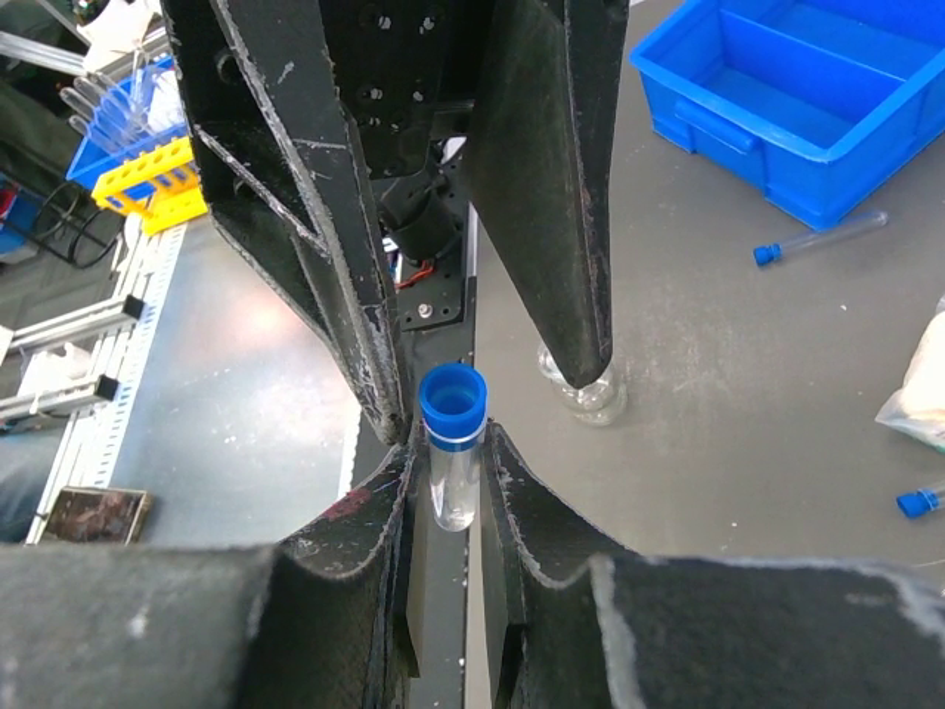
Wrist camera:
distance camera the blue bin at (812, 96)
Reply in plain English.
The blue bin at (812, 96) sits about 45.8 centimetres away.
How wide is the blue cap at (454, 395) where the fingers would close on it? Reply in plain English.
Just about 1.3 centimetres.
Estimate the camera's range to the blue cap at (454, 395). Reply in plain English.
About 11.2 centimetres.
